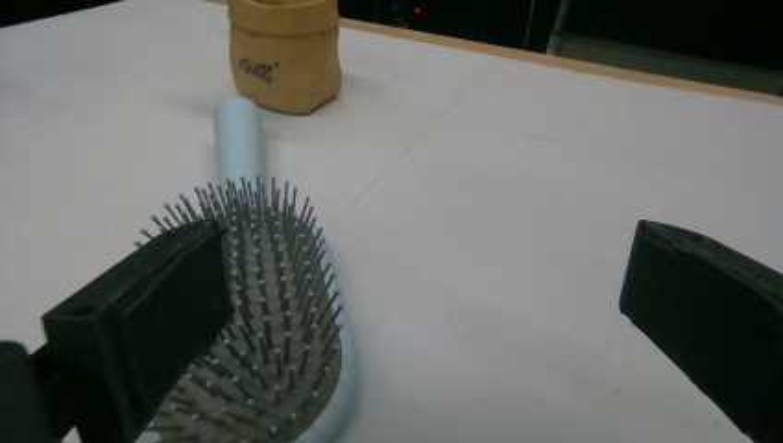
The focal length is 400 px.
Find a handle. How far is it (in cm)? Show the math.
Location: (237, 113)
Endpoints: (217, 140), (261, 137)
Size in pixels = sqrt((261 - 217)^2 + (140 - 137)^2) = 44 px
Actual size: about 2.4 cm
Depth = focal length * actual size / size in pixels = 400 * 2.4 / 44 = 21.8 cm
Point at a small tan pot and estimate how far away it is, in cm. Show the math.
Location: (287, 72)
Endpoints: (231, 57), (337, 57)
Size in pixels = 337 - 231 = 106 px
Actual size: about 7.6 cm
Depth = focal length * actual size / size in pixels = 400 * 7.6 / 106 = 28.7 cm
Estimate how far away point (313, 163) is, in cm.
25.3
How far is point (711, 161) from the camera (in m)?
0.261
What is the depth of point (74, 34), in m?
0.438
